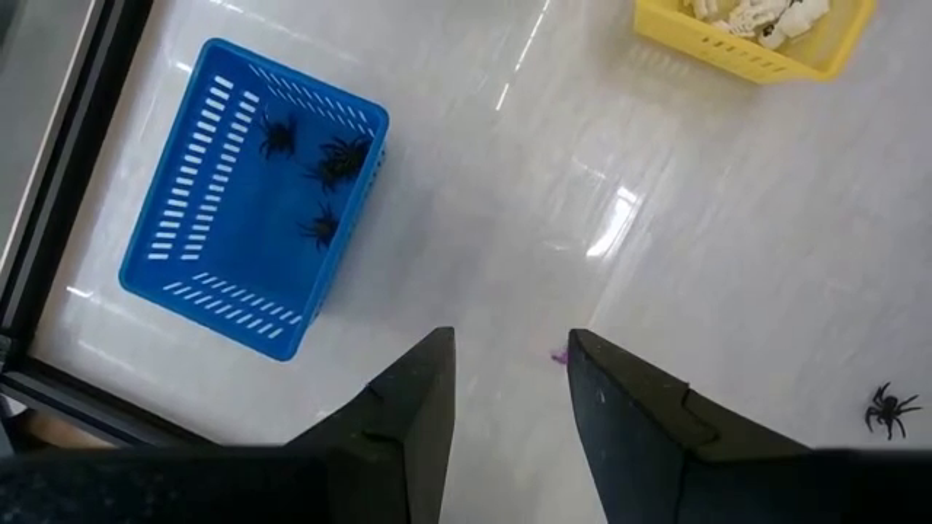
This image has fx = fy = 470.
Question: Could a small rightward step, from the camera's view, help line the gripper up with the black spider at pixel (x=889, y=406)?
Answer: Yes.

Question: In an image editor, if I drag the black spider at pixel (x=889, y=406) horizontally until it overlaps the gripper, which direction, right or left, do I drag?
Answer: Left.

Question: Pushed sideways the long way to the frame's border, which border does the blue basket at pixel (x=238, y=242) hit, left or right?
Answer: Right.

